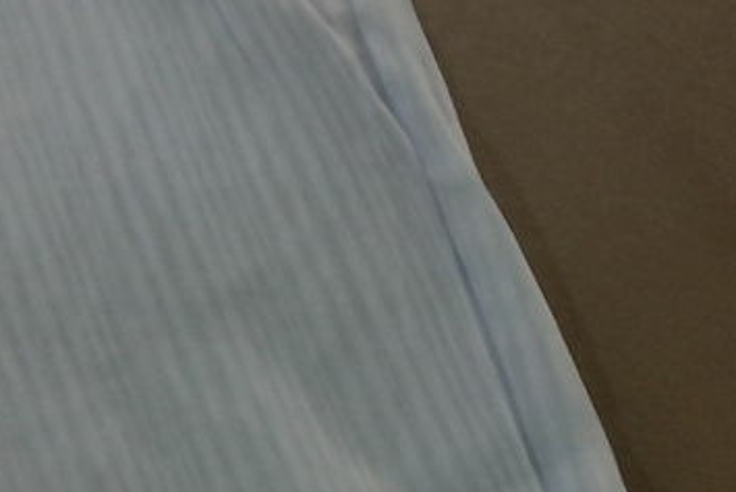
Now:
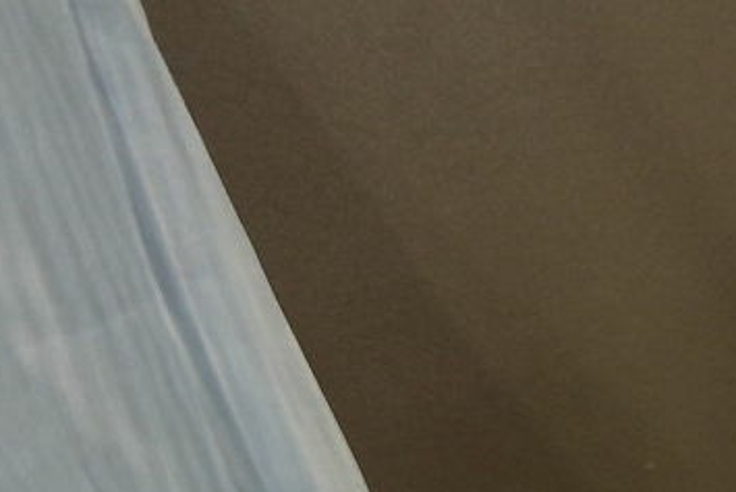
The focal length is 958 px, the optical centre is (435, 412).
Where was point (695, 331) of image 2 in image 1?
out of view
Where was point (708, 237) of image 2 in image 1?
out of view
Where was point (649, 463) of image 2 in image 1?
out of view
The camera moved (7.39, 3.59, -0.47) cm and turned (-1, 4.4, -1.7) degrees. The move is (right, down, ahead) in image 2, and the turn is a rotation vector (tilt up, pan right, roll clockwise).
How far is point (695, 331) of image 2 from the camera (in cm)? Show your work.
Same point in image 1: out of view, so can't triangulate
Depth by eye ≈ 19.4 cm
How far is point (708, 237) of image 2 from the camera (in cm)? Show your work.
Same point in image 1: out of view, so can't triangulate
Depth by eye ≈ 19.6 cm
